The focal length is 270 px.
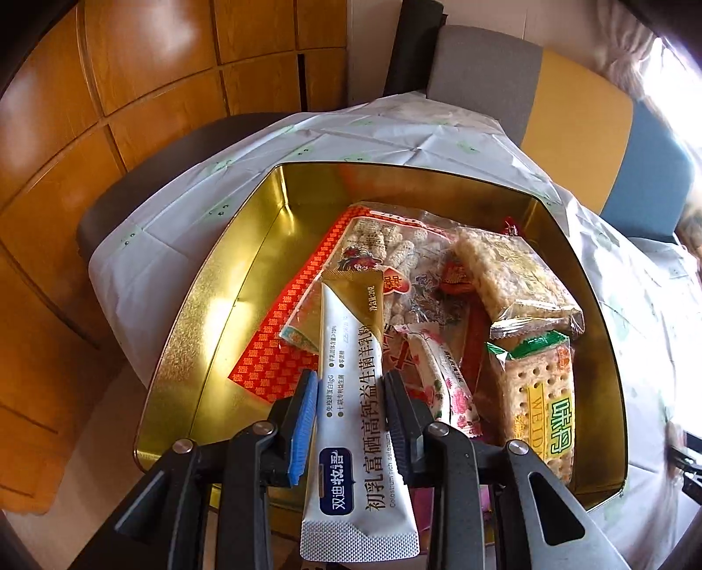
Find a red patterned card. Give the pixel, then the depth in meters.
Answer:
(281, 351), 0.163 meters

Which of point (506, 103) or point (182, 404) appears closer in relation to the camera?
point (182, 404)

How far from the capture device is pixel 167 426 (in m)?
0.117

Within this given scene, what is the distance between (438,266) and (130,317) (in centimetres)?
28.3

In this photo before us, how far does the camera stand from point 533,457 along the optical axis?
56 millimetres

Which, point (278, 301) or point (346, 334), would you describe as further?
point (278, 301)

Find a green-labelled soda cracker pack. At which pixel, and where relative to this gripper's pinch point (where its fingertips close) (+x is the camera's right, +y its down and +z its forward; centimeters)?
[540,395], offset (9.9, 1.1, -2.2)

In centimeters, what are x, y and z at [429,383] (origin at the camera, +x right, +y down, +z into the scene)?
(4.2, 4.0, 13.3)

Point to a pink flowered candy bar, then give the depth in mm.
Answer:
(443, 377), 130 mm

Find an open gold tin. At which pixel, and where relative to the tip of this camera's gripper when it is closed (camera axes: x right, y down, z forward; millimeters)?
[246,263], offset (-86, -71, 83)

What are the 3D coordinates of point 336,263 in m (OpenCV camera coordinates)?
(-0.010, -0.033, 0.204)

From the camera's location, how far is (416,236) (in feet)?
0.708

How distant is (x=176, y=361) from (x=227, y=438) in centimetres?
5.7

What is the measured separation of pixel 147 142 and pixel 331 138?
1.740 ft

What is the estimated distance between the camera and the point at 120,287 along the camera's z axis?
8.52 inches

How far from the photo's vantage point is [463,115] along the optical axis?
551 millimetres

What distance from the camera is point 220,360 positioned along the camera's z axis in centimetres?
17.3

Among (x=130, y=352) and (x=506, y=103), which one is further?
(x=506, y=103)

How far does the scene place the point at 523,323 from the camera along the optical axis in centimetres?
12.9

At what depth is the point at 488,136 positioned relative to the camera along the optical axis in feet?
1.289

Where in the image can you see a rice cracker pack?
(518,281)

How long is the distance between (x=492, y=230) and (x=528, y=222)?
4.2 centimetres
